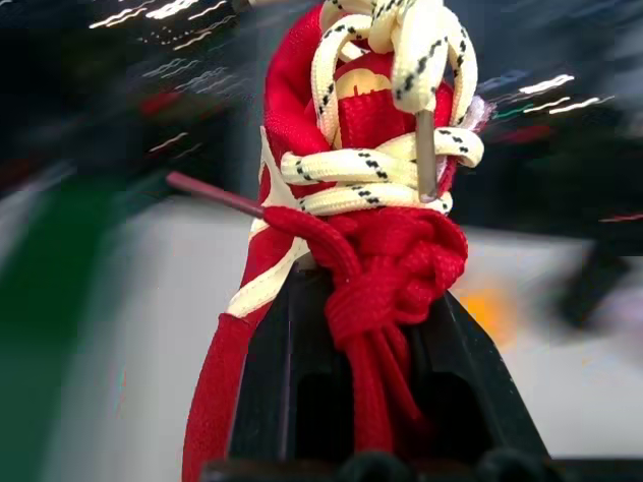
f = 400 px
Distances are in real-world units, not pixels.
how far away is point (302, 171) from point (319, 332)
About 31 millimeters, straight-line.

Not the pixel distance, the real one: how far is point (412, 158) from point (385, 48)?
Around 23 millimeters.

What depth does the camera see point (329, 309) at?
63 millimeters from the camera.

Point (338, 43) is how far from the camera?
About 79 millimeters from the camera.

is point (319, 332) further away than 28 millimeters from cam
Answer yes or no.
Yes

